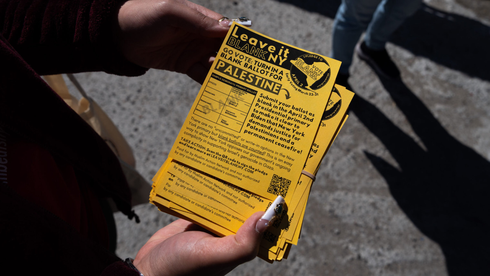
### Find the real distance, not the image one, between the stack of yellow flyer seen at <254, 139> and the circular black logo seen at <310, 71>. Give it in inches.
approximately 3.3in

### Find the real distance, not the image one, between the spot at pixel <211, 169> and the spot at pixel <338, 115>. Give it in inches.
approximately 4.9in

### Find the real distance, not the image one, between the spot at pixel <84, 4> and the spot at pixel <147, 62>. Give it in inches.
approximately 3.3in

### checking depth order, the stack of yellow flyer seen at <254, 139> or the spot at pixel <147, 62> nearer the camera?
the stack of yellow flyer seen at <254, 139>

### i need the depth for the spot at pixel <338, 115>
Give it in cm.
approximately 29.9cm

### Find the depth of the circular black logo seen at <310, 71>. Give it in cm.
approximately 30.3cm

